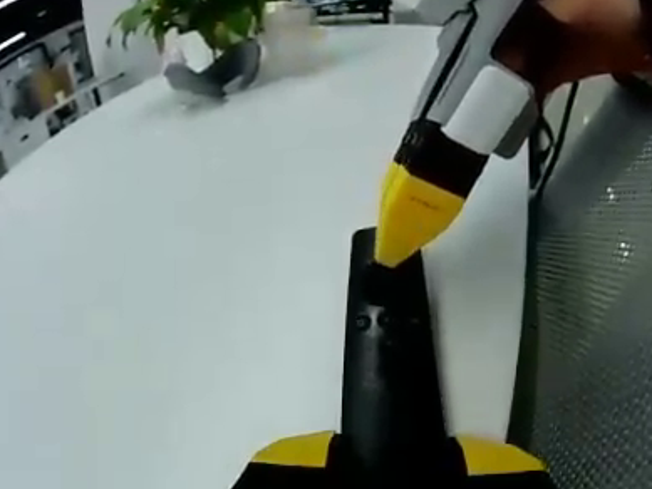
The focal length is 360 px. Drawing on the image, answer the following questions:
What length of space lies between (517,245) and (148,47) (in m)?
2.790

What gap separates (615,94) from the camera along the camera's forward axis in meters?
0.146

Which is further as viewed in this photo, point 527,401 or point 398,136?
point 398,136

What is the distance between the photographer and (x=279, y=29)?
1.764 ft

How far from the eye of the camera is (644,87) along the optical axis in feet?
0.396

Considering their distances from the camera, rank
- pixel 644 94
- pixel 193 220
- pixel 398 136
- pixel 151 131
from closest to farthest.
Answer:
1. pixel 644 94
2. pixel 193 220
3. pixel 398 136
4. pixel 151 131

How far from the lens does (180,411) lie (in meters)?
0.144

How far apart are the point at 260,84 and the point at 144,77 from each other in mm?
2331

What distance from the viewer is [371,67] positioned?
0.572 meters

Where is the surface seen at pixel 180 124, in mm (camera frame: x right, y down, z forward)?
(-218, -171, 465)

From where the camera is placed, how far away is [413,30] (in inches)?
39.01

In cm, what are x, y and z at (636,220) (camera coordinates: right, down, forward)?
(14.3, -1.3, 11.9)

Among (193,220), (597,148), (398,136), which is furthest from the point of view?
(398,136)

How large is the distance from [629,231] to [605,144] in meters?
0.063

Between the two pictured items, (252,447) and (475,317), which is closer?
(252,447)

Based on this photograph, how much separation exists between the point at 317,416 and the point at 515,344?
0.309 feet

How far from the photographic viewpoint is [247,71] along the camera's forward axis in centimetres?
54.7

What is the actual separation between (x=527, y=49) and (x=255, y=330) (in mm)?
171

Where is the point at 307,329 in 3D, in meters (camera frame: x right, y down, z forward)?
(-0.010, 0.041, 0.171)

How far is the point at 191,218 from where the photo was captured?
0.869 feet

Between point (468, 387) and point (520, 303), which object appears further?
point (520, 303)

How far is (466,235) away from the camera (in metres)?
0.204

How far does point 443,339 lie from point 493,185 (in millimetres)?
146
